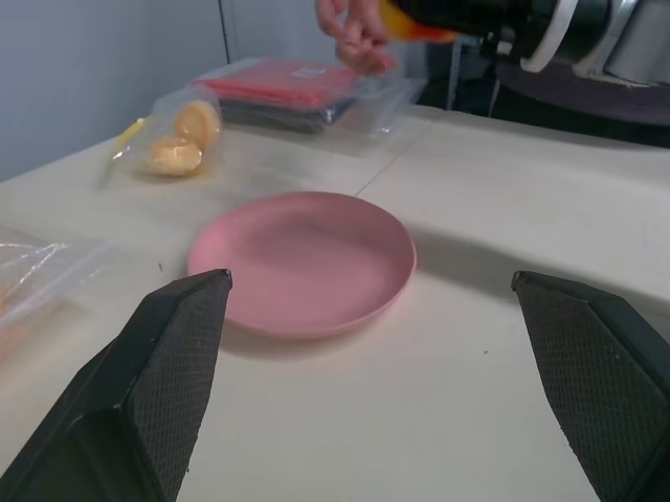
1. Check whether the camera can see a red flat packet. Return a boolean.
True
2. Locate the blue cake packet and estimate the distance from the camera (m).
No blue cake packet in this image.
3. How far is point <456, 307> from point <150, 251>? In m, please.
0.283
